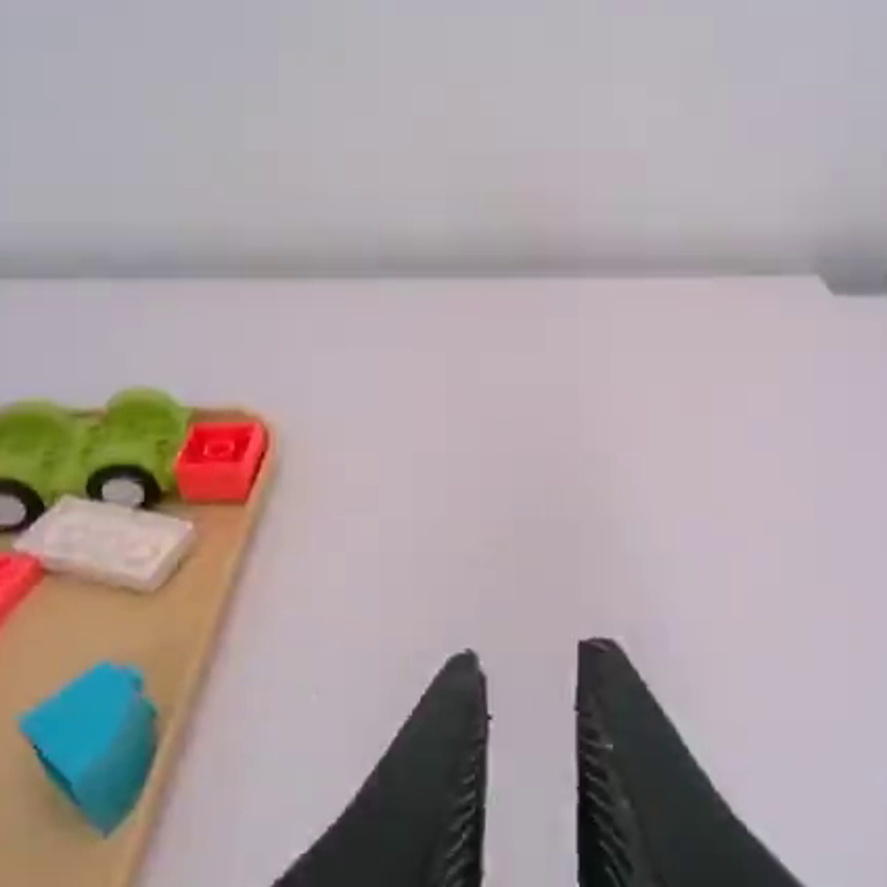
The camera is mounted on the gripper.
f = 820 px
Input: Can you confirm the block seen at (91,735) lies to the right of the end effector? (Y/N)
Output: N.
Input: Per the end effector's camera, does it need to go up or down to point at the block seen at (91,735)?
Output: Down.
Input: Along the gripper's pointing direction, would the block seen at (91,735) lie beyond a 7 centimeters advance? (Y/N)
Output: Y.
